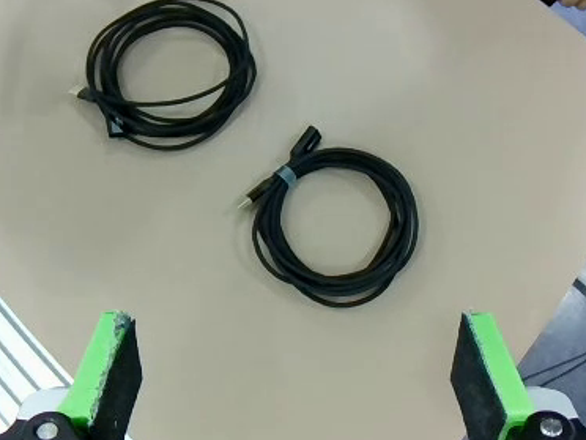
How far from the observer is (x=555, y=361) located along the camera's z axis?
51.17 inches

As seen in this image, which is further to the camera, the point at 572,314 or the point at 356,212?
the point at 572,314

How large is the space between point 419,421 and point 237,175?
0.866 ft

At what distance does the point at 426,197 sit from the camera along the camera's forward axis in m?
0.500

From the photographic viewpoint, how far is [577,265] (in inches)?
19.24

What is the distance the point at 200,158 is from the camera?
1.647 ft

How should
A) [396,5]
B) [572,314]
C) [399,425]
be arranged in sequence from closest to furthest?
[399,425], [396,5], [572,314]

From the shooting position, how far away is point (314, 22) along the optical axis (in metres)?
0.542

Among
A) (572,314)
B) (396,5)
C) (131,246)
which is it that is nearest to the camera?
(131,246)

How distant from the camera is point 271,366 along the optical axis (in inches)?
18.06

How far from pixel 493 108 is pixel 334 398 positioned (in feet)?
1.013

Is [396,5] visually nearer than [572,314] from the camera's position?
Yes

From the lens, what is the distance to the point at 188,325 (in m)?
0.465

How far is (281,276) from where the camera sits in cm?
46.7

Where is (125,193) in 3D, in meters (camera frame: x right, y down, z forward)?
(-0.149, -0.023, 0.492)

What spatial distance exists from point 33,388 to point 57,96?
32.5 centimetres

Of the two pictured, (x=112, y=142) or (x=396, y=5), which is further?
(x=396, y=5)

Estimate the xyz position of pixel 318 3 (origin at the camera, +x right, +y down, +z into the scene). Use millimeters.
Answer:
(27, -218, 548)

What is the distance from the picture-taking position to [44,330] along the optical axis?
0.458m

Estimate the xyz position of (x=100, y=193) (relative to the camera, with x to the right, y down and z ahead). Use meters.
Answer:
(-0.173, -0.023, 0.491)

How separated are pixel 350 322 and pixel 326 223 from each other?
0.287 ft

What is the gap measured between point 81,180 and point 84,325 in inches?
5.17

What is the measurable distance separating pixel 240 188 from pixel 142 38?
187mm
